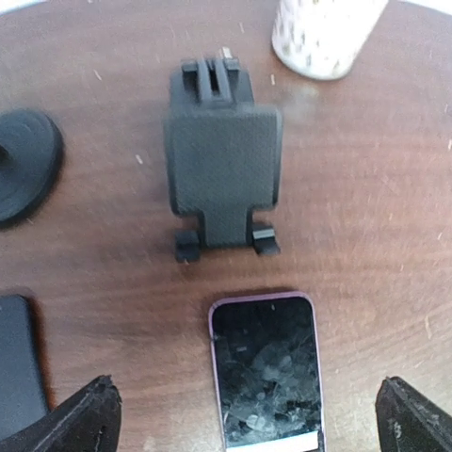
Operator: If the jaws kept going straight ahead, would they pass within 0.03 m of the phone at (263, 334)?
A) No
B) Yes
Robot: A
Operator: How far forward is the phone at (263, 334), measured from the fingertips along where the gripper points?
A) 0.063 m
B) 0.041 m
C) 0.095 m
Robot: C
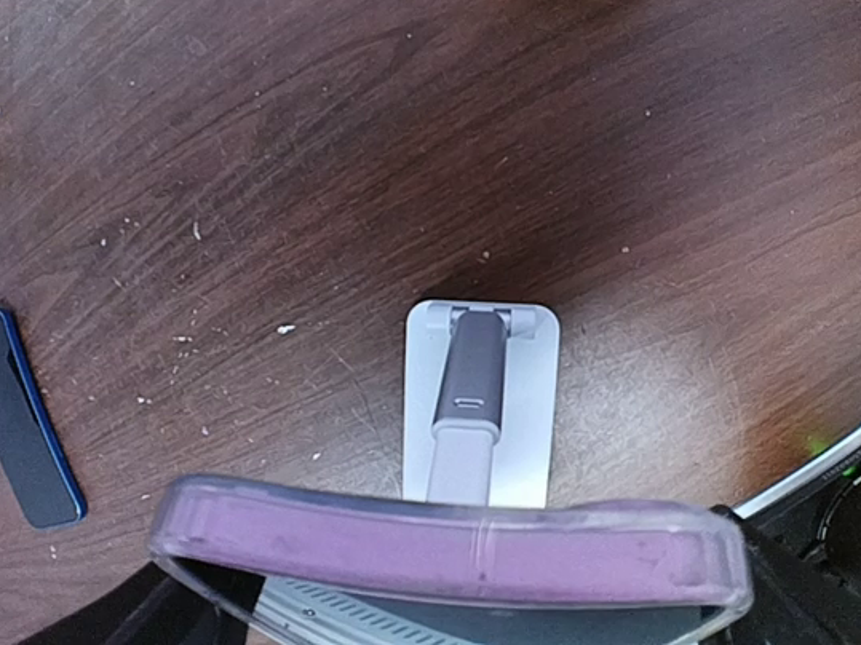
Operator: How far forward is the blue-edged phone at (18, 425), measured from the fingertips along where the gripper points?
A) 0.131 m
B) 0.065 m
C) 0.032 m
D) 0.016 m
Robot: A
